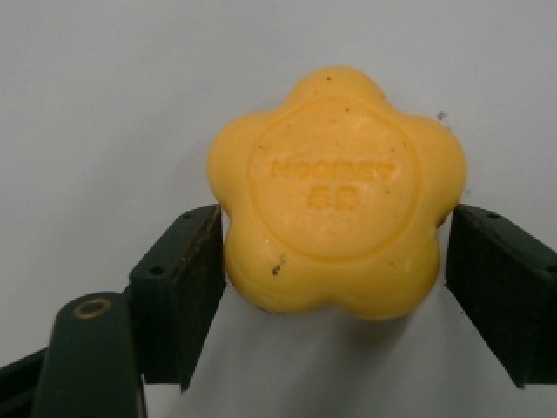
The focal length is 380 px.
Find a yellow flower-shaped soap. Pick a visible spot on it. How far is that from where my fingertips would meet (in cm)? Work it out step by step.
Where the fingertips would meet: pixel (328, 234), depth ≈ 11.4 cm
Yellow flower-shaped soap: pixel (338, 169), depth ≈ 8.6 cm
Ahead = object depth − fingertip depth = 8.6 − 11.4 = -2.8 cm
Right of the fingertips ≈ 0.0 cm
Down from the fingertips ≈ -1.6 cm
Distance = √(ahead² + right² + down²) = √((-2.8)² + 0.0² + (-1.6)²) = 3.2 cm
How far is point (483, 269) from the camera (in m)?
0.08
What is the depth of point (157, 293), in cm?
6.5
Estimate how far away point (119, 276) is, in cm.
12.0
